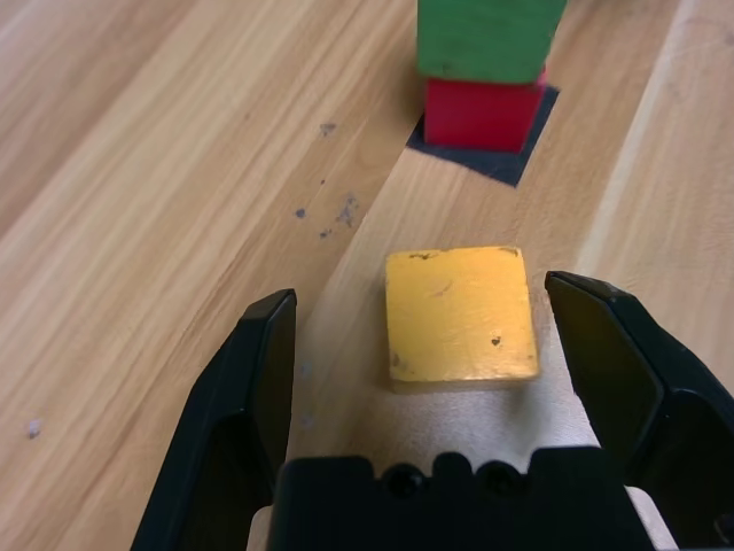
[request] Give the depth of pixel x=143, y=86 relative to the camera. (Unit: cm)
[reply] 21.5 cm
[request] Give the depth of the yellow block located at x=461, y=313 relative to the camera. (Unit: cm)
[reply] 12.9 cm
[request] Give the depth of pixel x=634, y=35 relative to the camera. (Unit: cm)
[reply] 20.4 cm
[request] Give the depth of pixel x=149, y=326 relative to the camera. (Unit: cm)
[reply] 17.4 cm
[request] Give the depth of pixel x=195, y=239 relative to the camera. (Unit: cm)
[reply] 18.5 cm
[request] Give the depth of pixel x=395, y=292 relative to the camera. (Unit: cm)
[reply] 13.3 cm
